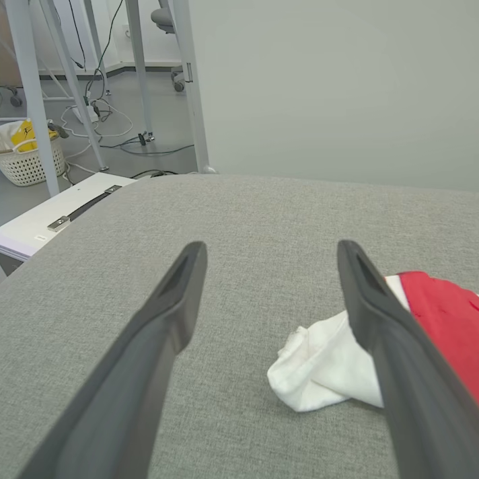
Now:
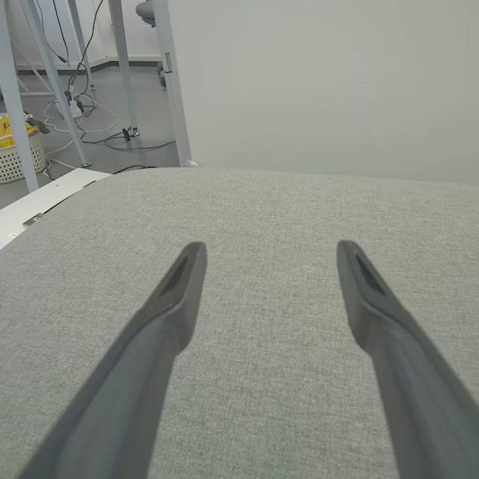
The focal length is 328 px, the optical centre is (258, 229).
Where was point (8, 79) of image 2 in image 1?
[32, 85]
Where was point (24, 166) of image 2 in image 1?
[46, 170]
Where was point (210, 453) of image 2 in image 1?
[248, 439]
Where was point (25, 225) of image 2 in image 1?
[50, 227]
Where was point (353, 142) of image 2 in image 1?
[368, 150]
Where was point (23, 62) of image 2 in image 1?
[42, 68]
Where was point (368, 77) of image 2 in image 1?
[383, 86]
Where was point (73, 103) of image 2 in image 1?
[90, 108]
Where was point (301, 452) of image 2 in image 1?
[331, 440]
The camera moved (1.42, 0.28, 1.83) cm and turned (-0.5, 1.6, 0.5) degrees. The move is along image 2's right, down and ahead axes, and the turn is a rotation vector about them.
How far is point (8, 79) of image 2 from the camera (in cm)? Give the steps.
In image 1: (32, 85)
Lens distortion: too large to triangulate
Depth by eye ≈ 82.5 cm
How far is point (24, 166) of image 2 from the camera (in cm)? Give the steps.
In image 1: (46, 170)
Lens distortion: small
Corrected for the turn = (46, 170) rotated by (0.5, -1.6, -0.5) degrees = (32, 168)
Disparity in x = 32 - 24 = 8 px, too small to triangulate
Depth by eye ≈ 96.6 cm
